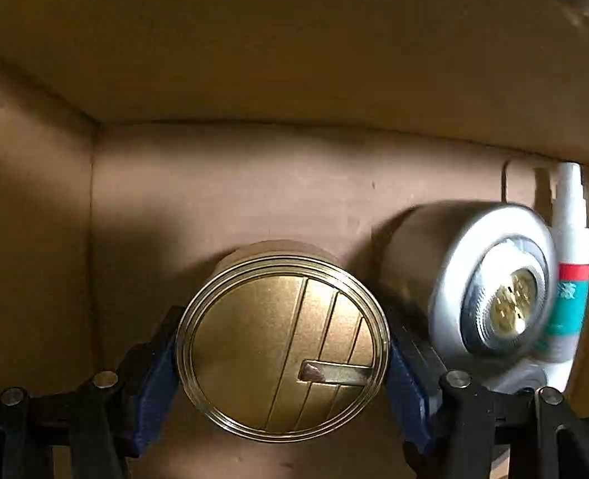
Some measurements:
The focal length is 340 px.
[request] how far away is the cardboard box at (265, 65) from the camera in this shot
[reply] 3.1 inches
